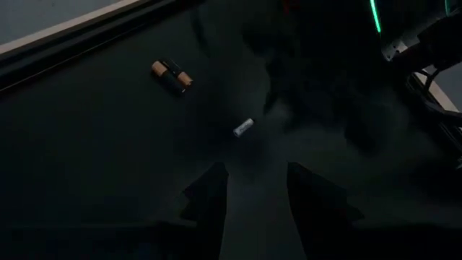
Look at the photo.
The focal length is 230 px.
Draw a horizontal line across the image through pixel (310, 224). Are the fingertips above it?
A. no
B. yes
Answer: B
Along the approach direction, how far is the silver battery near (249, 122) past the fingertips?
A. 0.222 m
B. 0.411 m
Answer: A
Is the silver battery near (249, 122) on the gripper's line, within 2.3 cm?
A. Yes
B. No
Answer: B
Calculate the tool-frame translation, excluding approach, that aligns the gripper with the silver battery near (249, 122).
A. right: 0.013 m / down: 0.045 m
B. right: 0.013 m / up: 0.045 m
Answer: A
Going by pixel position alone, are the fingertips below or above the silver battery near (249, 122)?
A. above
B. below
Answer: B
